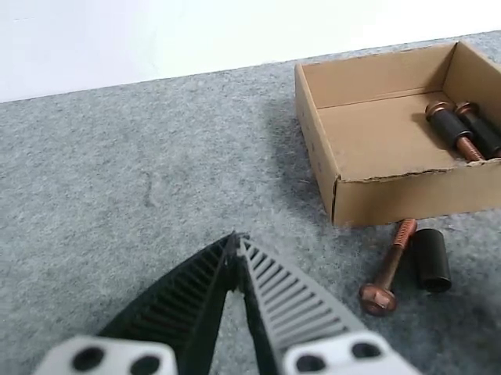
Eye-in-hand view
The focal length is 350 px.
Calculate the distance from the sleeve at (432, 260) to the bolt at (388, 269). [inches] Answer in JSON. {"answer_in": 1}
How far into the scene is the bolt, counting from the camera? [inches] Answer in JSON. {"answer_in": 8}
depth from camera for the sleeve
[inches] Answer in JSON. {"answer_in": 8}
